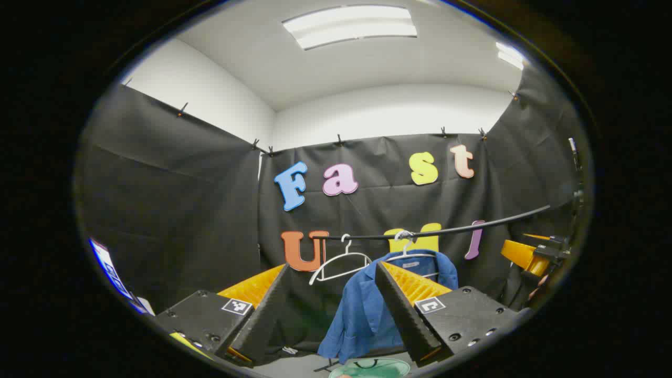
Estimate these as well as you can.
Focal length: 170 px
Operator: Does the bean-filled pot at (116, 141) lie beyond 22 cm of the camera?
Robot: not in view
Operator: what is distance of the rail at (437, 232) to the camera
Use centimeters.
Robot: 37.7 cm
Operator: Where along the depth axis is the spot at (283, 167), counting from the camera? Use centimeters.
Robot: 111.9 cm
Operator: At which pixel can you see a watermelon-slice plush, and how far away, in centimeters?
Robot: no watermelon-slice plush in this image
